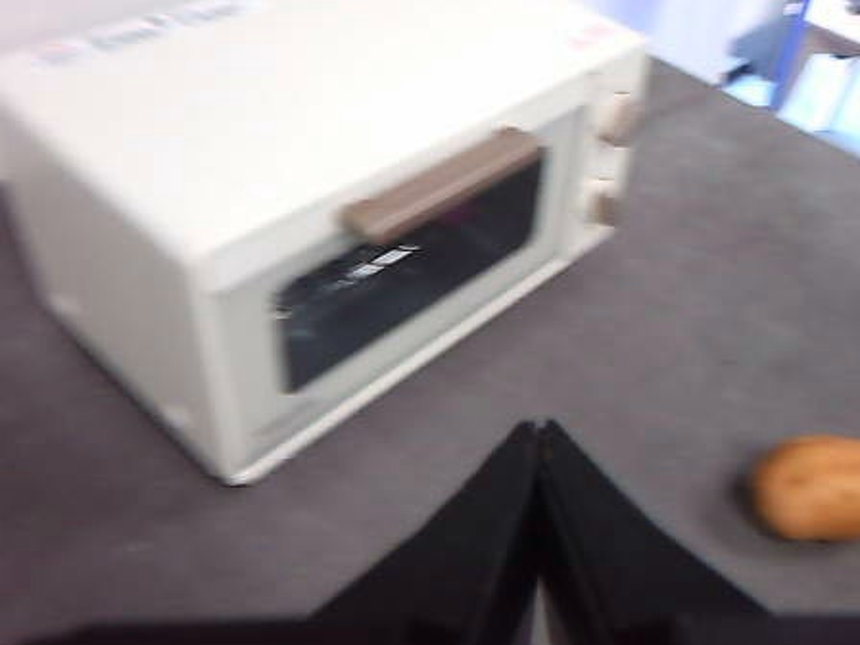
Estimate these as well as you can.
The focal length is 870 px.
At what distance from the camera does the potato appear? 52.2cm
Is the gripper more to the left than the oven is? No
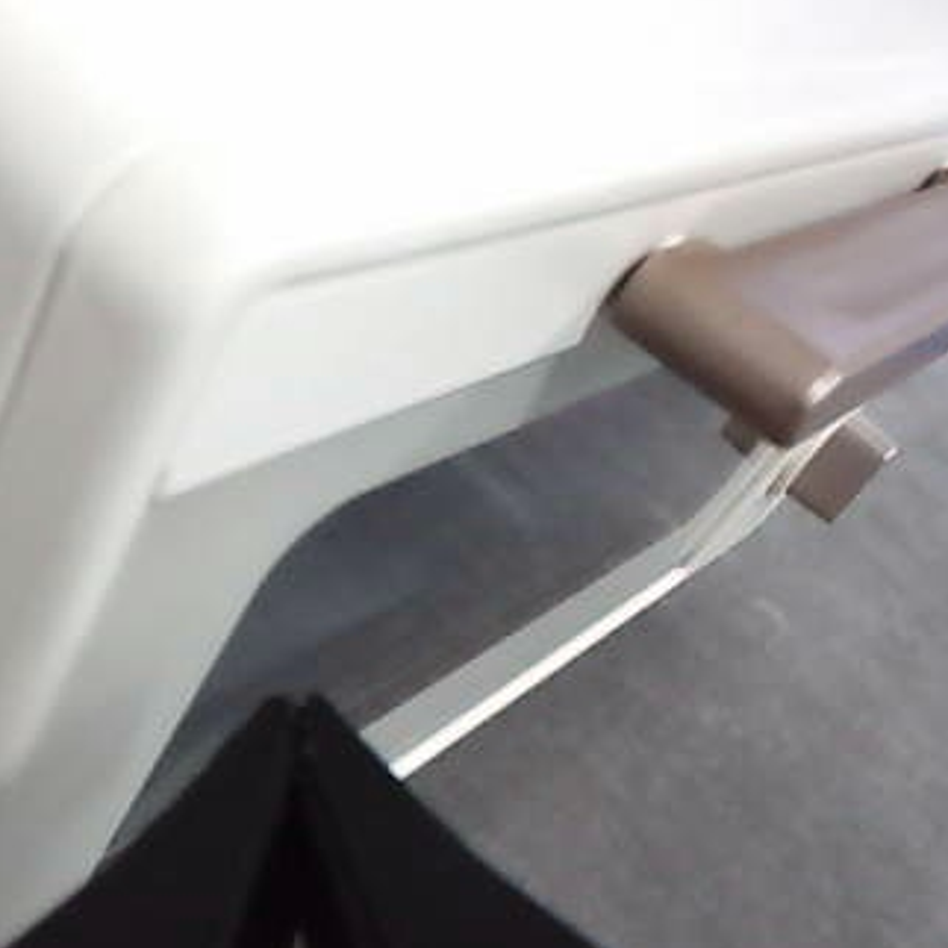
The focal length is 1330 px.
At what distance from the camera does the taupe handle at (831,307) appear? 16.9cm
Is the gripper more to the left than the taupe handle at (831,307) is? Yes
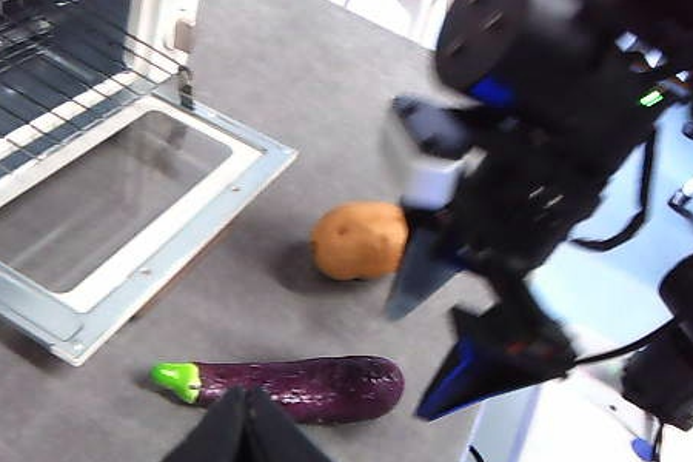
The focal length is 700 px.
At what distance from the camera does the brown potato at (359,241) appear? 53.9cm
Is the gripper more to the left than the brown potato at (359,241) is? Yes
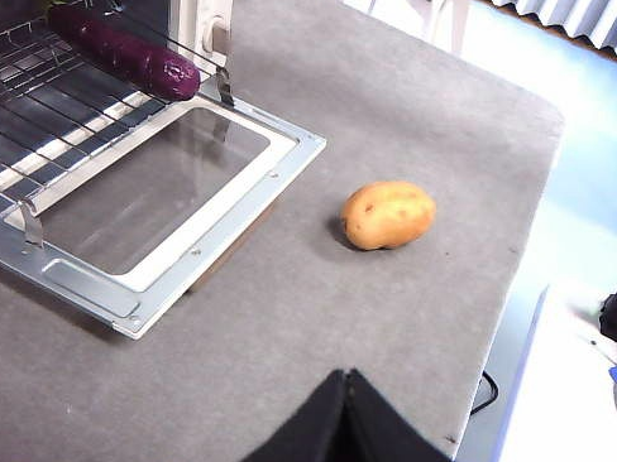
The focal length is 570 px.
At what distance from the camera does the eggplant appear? 46.6cm
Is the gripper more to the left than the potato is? Yes
